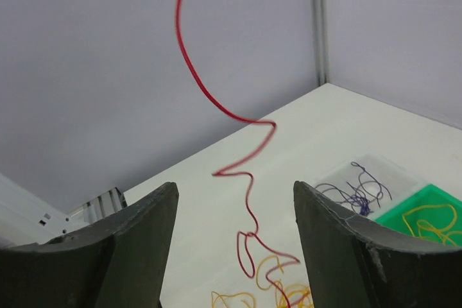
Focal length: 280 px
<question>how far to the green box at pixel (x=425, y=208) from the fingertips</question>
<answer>Roughly 387 mm.</answer>
